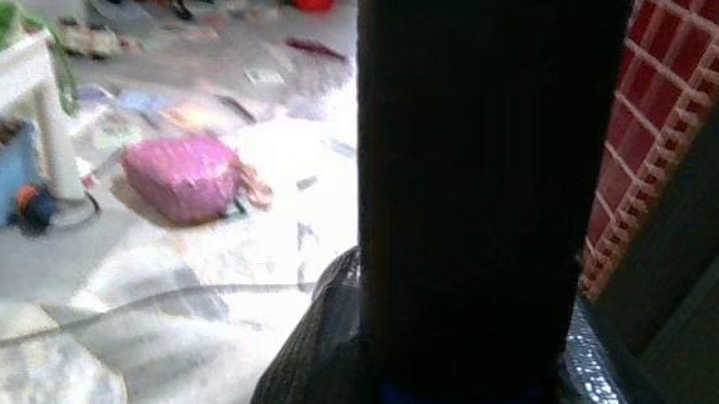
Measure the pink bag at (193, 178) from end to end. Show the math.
True size ~ 26.8 cm
Edge pixels: (131, 185), (240, 174)
Apparent size = sqrt((240 - 131)**2 + (185 - 174)**2) = 110 px
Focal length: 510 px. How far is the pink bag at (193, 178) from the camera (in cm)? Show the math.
Depth = focal length * true size / apparent size = 510 * 26.8 / 110 = 124.3 cm
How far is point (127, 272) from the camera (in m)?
1.129
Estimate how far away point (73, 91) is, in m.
1.172
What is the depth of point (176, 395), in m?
0.927
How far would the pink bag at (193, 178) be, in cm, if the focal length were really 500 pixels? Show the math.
Depth = focal length * true size / apparent size = 500 * 26.8 / 110 = 121.8 cm
